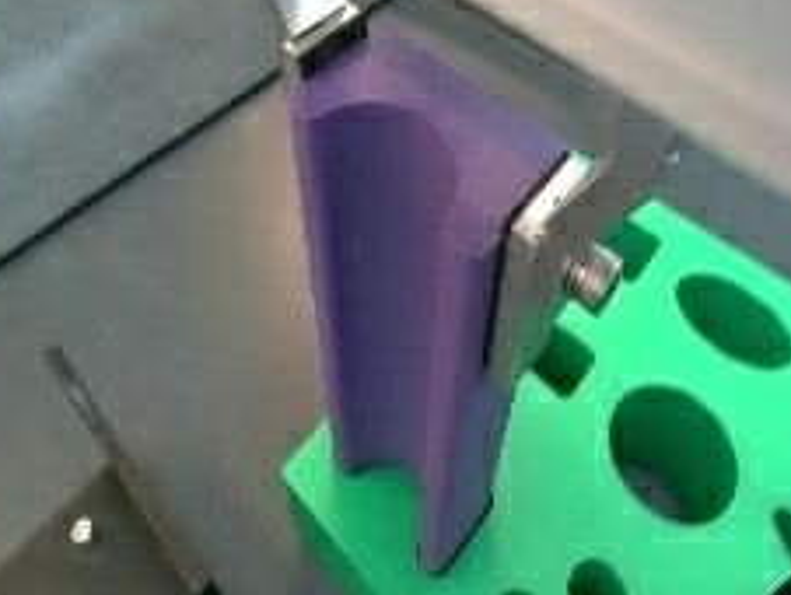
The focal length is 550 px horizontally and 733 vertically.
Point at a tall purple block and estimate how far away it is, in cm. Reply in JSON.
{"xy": [414, 176], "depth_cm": 12.9}
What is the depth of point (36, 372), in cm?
33.0
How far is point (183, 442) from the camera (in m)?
0.303
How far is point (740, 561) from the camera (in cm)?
20.8
